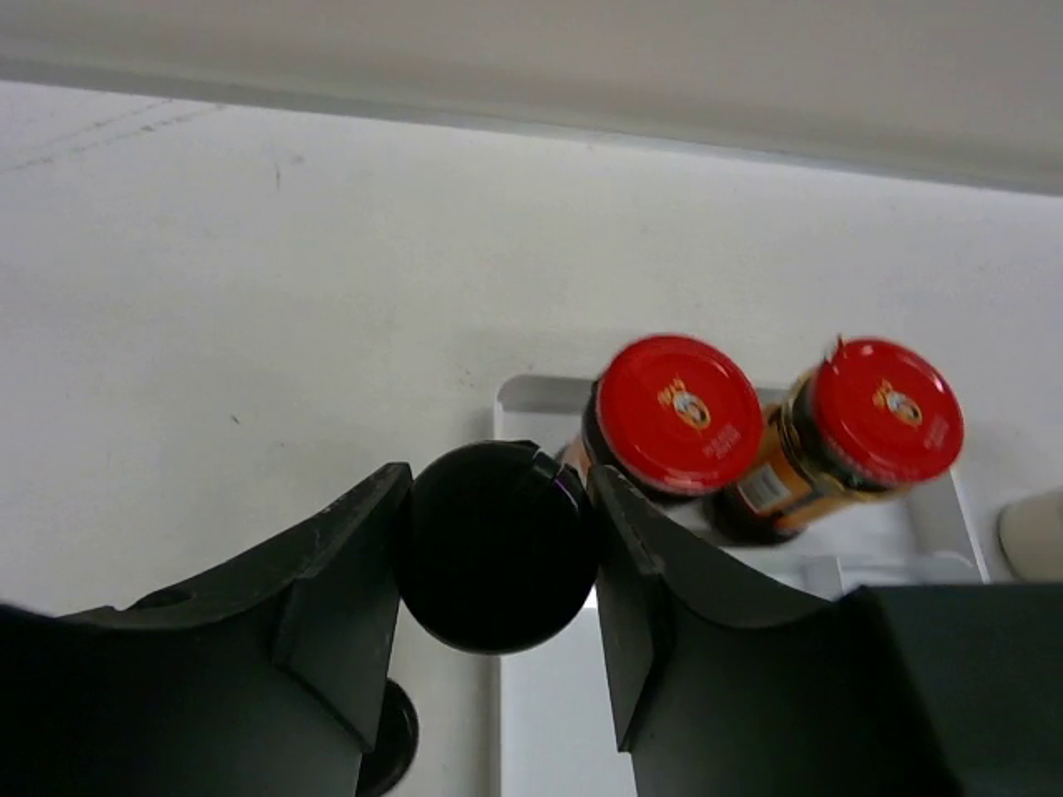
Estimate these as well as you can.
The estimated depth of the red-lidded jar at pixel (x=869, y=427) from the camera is 10.2 inches.
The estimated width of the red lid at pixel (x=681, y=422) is 2.6 inches.
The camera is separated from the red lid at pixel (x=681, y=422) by 9.7 inches.
